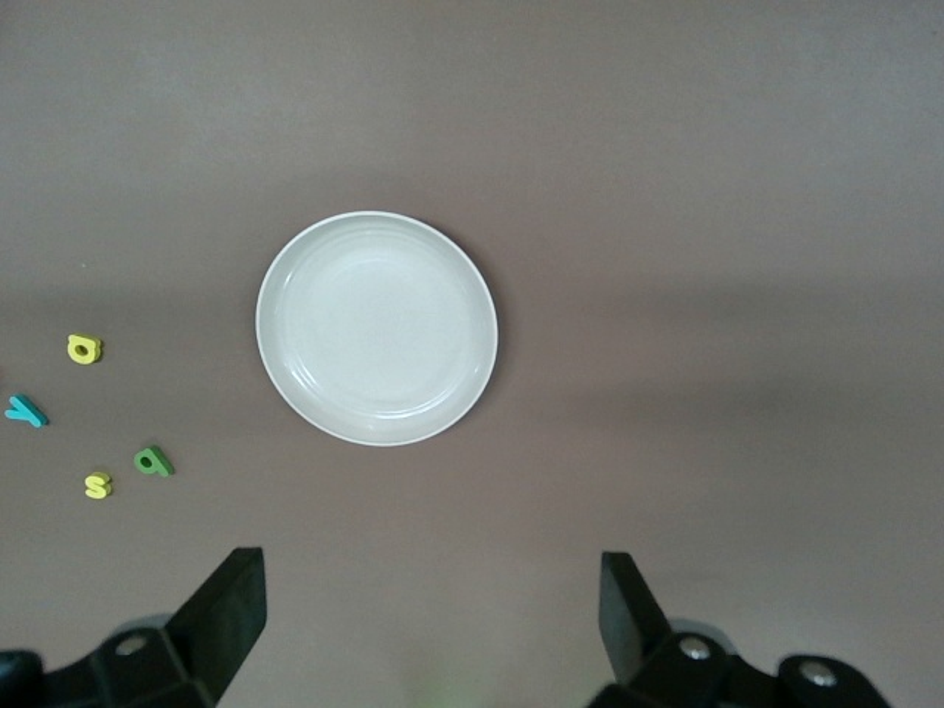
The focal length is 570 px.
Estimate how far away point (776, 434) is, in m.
0.503
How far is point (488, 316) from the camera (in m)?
0.460
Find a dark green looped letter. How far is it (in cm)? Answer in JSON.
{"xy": [151, 462], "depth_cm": 53.6}
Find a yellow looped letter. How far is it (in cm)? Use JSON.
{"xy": [83, 348], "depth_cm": 50.7}
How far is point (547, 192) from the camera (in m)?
0.450
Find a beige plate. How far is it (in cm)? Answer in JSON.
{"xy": [376, 328], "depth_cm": 48.6}
